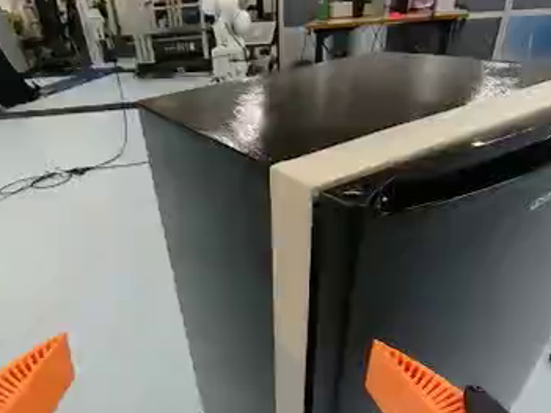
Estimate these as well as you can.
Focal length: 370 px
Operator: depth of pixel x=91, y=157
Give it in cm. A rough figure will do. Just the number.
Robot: 273
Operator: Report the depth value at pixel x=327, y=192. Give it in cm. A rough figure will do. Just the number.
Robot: 25
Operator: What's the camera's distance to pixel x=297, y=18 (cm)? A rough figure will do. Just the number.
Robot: 321
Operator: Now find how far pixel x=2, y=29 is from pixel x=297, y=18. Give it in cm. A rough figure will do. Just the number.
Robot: 483
